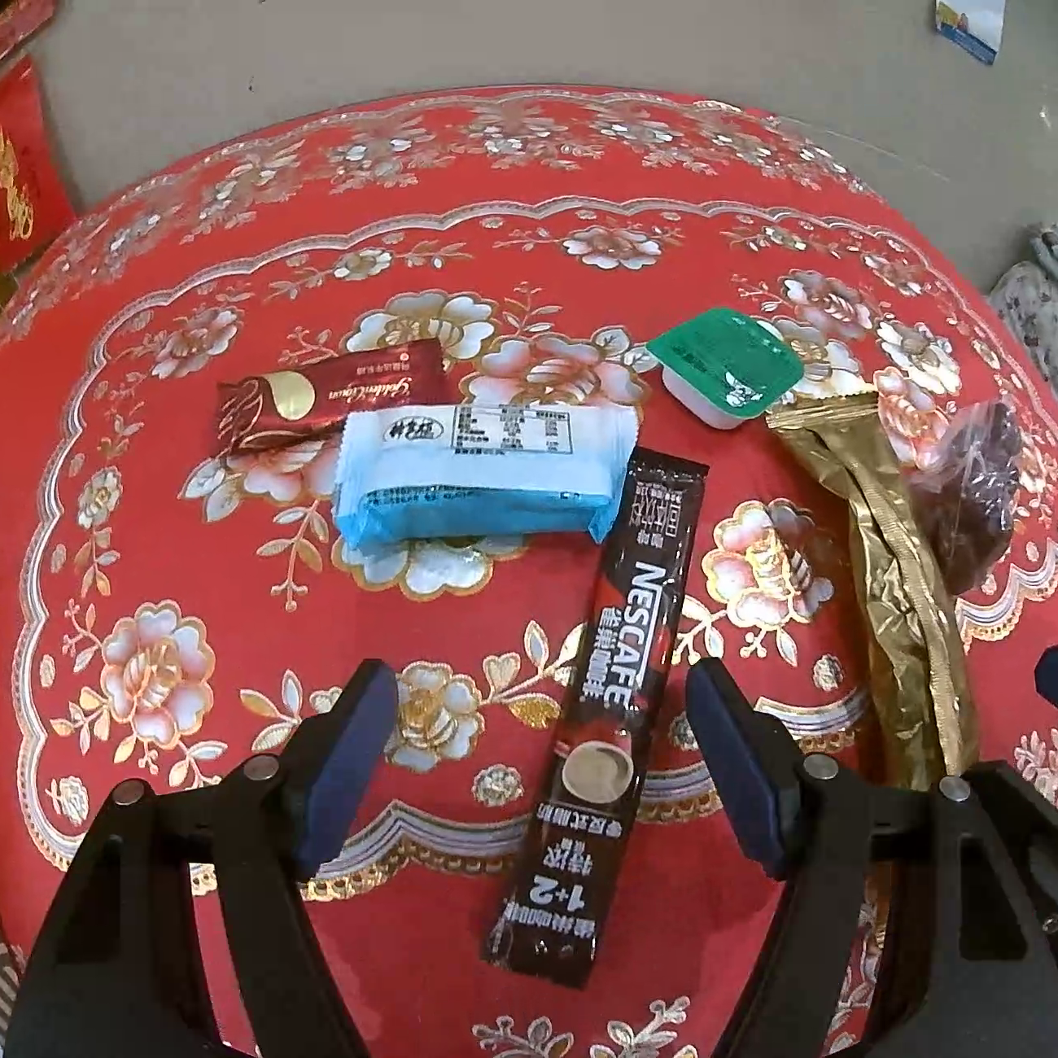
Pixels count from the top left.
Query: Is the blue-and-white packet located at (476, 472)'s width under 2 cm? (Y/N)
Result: N
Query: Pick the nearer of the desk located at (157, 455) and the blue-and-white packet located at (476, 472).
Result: The blue-and-white packet is nearer.
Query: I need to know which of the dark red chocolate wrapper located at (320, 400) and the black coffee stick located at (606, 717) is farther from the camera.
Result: The dark red chocolate wrapper is deeper.
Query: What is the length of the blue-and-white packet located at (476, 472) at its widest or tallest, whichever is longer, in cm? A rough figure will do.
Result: Around 8 cm long.
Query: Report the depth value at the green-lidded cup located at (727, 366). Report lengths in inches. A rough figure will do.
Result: Roughly 6 in.
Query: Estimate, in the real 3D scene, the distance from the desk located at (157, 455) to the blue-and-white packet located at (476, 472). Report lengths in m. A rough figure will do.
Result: Roughly 0.13 m.
